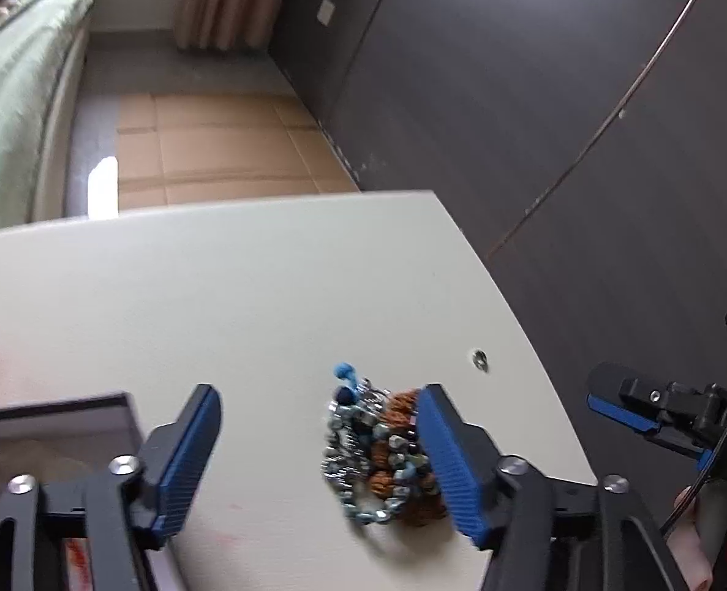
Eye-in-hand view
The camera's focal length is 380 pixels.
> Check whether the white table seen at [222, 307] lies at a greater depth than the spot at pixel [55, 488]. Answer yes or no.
Yes.
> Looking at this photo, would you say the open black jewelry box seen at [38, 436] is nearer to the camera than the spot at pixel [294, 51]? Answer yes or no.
Yes.
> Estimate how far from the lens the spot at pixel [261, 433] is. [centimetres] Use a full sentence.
The estimated depth of the spot at pixel [261, 433] from the camera is 20.6 centimeters.
